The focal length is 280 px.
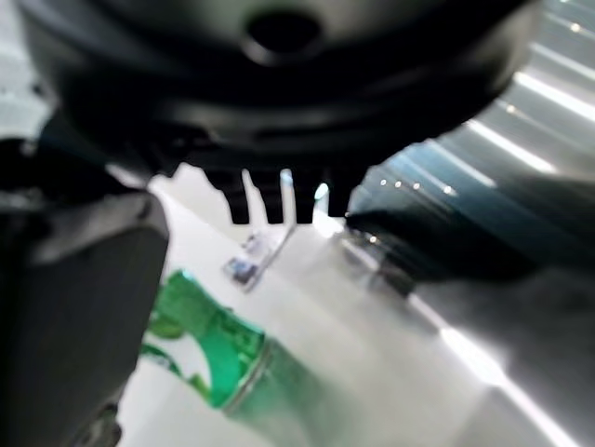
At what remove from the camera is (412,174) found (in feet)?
0.623

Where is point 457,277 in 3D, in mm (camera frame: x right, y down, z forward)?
(112, 31, 195)

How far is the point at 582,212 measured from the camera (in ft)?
0.422

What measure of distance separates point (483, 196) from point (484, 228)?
0.066ft

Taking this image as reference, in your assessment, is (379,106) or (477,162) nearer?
(379,106)

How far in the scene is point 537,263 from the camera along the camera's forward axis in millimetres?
153

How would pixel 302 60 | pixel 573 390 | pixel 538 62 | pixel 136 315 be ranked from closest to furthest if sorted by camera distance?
pixel 302 60 < pixel 136 315 < pixel 538 62 < pixel 573 390

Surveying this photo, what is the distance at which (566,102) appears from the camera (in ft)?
0.379

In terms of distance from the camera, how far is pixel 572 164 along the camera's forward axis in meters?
0.124

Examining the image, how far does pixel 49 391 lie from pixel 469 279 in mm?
213

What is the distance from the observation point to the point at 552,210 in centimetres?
13.7

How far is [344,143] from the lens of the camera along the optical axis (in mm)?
64

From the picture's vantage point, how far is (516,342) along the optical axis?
179 millimetres

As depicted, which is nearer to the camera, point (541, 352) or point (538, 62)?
point (538, 62)

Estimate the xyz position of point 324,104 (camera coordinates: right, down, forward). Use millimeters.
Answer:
(5, -25, 55)

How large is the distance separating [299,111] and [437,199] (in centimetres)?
15.7

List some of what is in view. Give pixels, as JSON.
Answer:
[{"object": "green can", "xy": [219, 358]}]

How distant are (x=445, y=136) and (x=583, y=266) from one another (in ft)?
0.311
